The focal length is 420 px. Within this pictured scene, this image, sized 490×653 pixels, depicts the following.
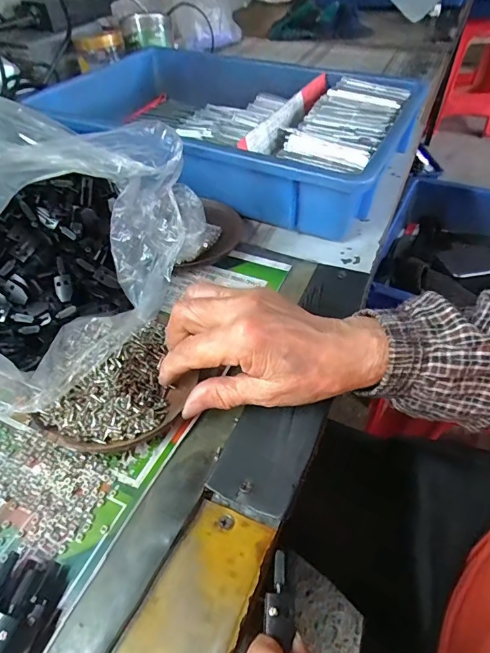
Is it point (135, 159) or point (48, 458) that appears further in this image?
point (135, 159)

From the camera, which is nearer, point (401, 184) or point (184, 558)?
point (184, 558)

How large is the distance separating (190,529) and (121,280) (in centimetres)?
19.2

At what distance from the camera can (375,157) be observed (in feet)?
1.410

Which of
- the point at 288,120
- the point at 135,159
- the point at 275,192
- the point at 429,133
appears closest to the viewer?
the point at 135,159

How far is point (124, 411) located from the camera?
0.260 metres

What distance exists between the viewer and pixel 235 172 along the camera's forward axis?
40.8 centimetres

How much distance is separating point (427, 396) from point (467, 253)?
0.348m

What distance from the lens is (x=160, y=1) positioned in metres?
0.900

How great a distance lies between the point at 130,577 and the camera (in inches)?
8.43

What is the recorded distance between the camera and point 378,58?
916 mm

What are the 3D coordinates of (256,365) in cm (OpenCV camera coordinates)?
(0.6, 2.2, 23.8)

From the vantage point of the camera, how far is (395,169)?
0.527 m

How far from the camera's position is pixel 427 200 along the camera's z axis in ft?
2.032

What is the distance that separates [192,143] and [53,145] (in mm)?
138

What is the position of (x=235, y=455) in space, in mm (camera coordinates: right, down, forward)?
(-6, 79, 257)

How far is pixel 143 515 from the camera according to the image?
9.26 inches

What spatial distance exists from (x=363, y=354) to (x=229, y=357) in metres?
0.082

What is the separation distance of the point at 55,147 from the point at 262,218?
21.0 cm

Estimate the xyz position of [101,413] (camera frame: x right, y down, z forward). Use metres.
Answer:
(-0.089, 0.054, 0.259)

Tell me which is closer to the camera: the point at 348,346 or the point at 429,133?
the point at 348,346

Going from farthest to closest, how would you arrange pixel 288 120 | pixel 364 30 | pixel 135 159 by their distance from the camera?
pixel 364 30, pixel 288 120, pixel 135 159

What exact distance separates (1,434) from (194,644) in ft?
0.581
